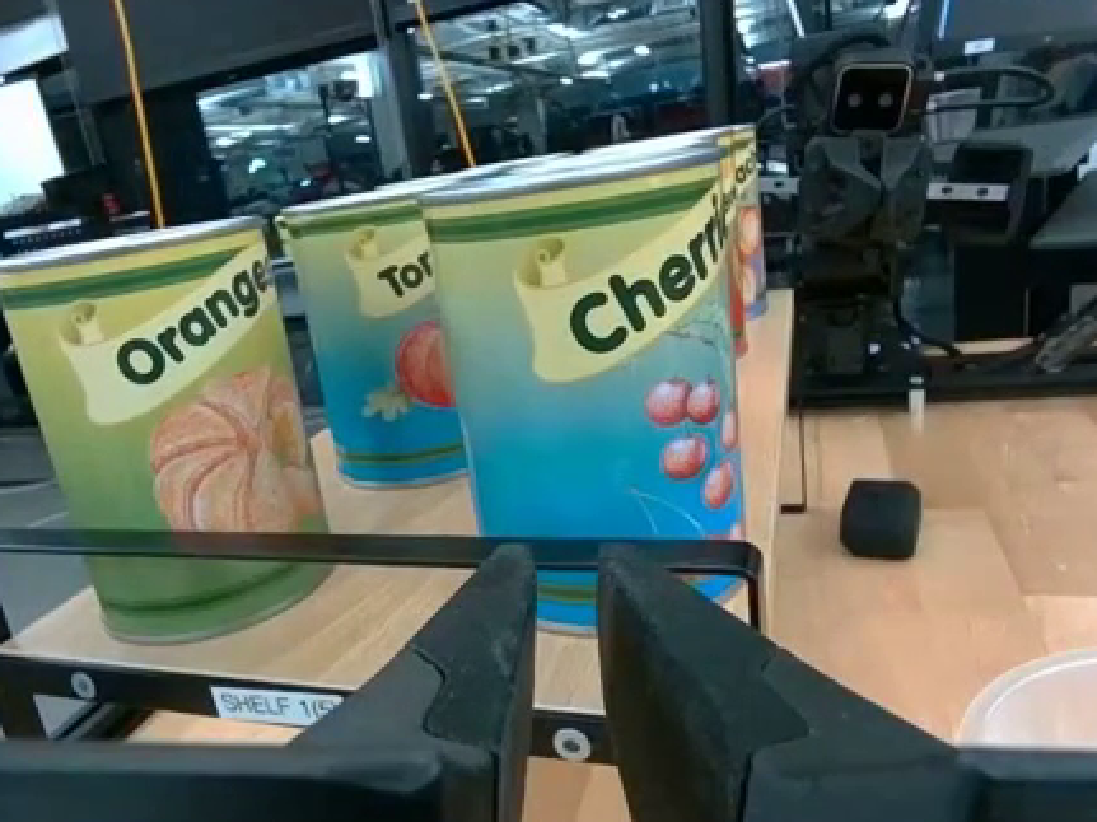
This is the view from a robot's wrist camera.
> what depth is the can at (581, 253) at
15.7 centimetres.
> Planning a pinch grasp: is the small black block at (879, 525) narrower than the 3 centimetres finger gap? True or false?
False.
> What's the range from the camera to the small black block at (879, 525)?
47.1 centimetres.
